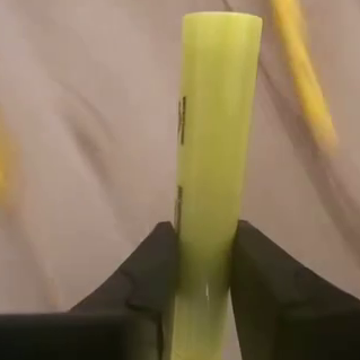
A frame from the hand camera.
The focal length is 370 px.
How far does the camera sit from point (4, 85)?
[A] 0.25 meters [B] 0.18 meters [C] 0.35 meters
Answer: B
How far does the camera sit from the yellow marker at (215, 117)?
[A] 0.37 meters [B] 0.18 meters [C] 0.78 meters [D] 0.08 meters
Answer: D
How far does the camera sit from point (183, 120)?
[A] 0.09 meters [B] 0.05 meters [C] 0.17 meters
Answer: A
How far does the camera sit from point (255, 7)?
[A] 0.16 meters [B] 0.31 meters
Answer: A
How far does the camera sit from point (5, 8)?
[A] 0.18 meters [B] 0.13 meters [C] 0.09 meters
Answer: A
